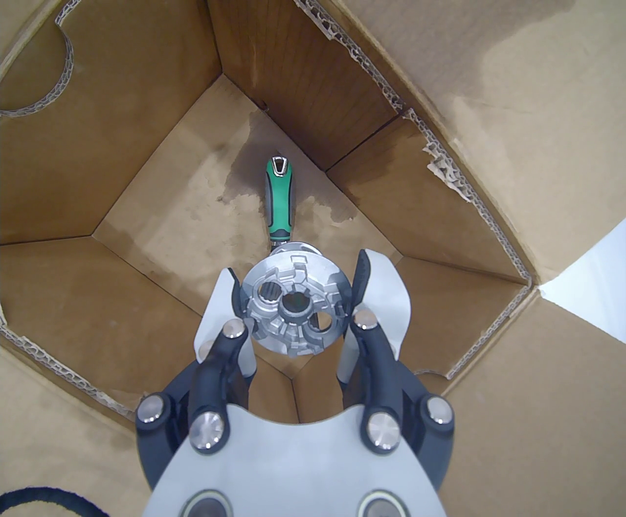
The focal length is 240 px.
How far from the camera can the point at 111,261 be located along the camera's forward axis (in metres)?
0.235

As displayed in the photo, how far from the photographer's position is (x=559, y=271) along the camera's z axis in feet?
0.484

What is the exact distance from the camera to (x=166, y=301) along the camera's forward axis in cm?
25.0

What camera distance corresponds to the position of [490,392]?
14.6 centimetres

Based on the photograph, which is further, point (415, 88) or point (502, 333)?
point (502, 333)

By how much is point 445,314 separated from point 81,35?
11.45 inches

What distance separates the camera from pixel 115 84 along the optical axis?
0.436 feet

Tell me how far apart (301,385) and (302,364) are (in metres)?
0.026

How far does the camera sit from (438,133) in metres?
0.118

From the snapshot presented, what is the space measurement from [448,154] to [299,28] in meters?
0.103

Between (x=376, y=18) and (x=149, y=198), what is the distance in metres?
0.246

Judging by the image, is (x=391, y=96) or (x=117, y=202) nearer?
(x=391, y=96)

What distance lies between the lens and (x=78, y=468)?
116 millimetres

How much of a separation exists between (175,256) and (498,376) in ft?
0.982

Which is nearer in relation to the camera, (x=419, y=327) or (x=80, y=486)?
(x=80, y=486)

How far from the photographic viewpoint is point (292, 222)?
0.268 meters

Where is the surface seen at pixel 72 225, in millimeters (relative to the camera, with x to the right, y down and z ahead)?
(-209, -31, 204)

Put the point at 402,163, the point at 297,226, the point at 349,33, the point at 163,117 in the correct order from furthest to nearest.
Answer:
the point at 297,226 > the point at 163,117 > the point at 402,163 > the point at 349,33

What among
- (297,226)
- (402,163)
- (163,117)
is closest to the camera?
(402,163)

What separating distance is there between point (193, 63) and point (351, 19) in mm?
141

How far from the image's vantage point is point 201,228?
25.5cm

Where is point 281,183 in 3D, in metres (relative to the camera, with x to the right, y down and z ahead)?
(-0.023, -0.074, 0.236)

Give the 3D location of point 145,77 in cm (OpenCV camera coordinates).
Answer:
(-10.6, -12.2, 14.8)
